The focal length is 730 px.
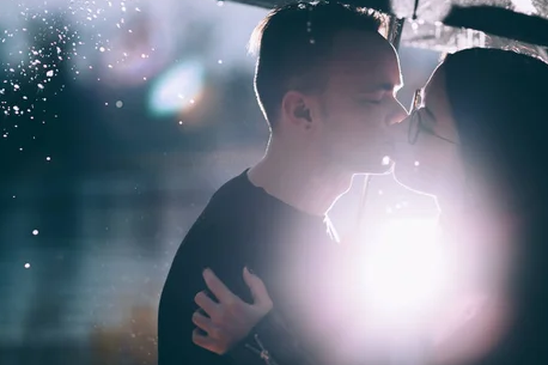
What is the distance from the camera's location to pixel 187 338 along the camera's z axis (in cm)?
259

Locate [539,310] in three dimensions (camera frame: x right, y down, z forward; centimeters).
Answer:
(90, 44, 246)

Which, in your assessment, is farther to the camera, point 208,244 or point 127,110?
point 127,110

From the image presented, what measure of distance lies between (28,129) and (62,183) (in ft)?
19.3

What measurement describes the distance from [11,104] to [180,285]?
139 ft

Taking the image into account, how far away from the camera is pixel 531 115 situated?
2.52 m

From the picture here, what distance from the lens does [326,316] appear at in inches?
101

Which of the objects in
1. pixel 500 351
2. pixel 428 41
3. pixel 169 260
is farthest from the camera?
pixel 169 260

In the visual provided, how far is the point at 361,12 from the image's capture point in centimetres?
304

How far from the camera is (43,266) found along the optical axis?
17.8 metres

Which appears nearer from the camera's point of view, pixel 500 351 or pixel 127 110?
pixel 500 351

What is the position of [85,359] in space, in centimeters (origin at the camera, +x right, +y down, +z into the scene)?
(-242, 228, 945)

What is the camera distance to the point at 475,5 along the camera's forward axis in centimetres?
249

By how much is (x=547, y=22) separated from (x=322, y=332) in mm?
1325

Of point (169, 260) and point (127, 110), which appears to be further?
point (127, 110)

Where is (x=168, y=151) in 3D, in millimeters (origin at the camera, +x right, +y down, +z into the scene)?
(-8104, -2383, 55986)

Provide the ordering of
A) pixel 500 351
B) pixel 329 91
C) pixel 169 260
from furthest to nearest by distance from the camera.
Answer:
pixel 169 260 > pixel 329 91 > pixel 500 351

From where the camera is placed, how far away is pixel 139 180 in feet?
153

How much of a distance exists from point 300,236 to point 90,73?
47.7 meters

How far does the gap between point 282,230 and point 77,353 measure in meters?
7.87

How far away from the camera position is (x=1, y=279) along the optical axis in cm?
1600

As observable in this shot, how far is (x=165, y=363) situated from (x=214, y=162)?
48.2m

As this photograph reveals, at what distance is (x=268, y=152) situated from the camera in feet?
9.36
